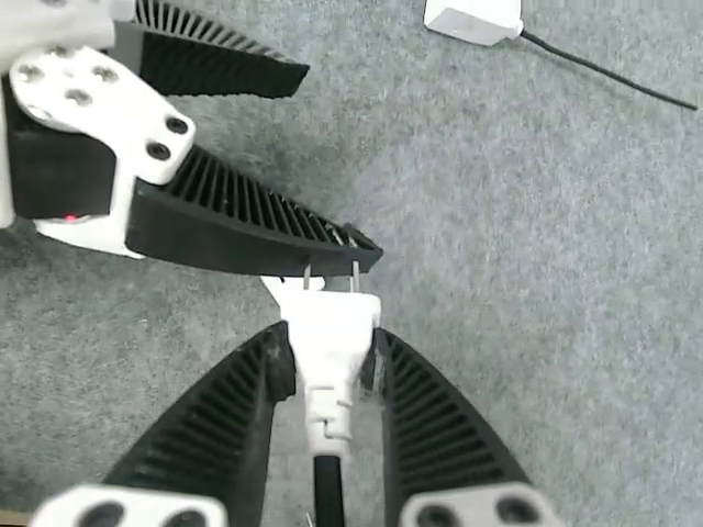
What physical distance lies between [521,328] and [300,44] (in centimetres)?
22.5

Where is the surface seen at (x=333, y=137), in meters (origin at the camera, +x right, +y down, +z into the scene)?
(-0.007, -0.071, 0.293)

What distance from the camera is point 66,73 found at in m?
0.109

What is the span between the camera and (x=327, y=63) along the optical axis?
11.42 inches

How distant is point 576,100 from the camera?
0.336m

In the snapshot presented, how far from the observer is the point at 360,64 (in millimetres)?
295

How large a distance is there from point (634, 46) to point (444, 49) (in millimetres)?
146

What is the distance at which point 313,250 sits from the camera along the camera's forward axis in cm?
12.6

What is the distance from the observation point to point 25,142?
0.341 feet

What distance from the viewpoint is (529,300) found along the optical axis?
1.089 ft

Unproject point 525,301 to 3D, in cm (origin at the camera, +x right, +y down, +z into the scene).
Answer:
(11.9, 2.9, 33.1)

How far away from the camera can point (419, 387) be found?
0.107 metres

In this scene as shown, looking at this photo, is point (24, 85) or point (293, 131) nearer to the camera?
point (24, 85)

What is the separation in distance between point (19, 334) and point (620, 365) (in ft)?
1.228

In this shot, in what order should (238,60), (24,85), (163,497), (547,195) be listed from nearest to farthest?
1. (163,497)
2. (24,85)
3. (238,60)
4. (547,195)

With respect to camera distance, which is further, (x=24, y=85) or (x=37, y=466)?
(x=37, y=466)

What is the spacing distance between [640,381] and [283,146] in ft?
0.982

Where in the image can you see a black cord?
(328,491)
